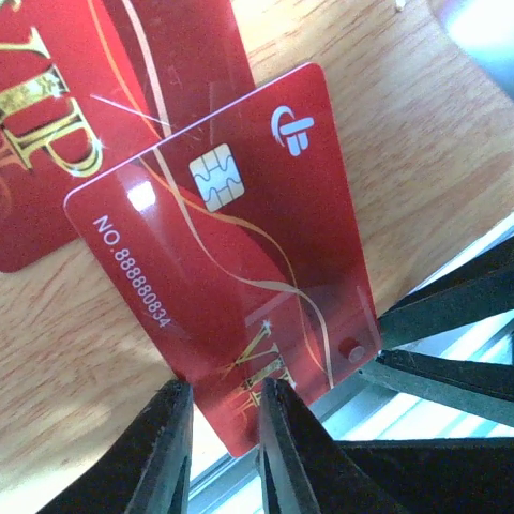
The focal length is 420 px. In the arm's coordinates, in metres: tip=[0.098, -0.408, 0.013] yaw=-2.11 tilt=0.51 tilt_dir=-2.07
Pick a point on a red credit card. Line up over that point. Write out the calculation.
Red credit card: at (223, 232)
Going straight down, the gripper lands at: (214, 386)
Offset right in the picture ≈ 0.002 m
Offset up in the picture ≈ 0.040 m
Picture right, in the arm's axes = (cos(yaw), sin(yaw)) = (cos(-2.11), sin(-2.11)) = (-0.513, -0.858)
Picture up, in the arm's axes = (-sin(yaw), cos(yaw)) = (0.858, -0.513)
Move = offset right × picture right + offset up × picture up = 0.002 × (-0.513, -0.858) + 0.040 × (0.858, -0.513) = (0.033, -0.022) m
Goal = tip + move = (0.098, -0.408) + (0.033, -0.022) = (0.131, -0.430) m
Length of the move = √(0.033² + (-0.022)²) = 0.040 m
Lined up before moving (within 0.02 m)? 0.040 ≥ 0.02, so no
